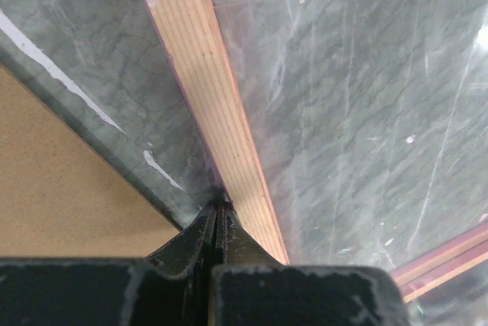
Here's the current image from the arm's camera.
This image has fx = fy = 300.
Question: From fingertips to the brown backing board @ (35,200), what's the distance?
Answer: 77 millimeters

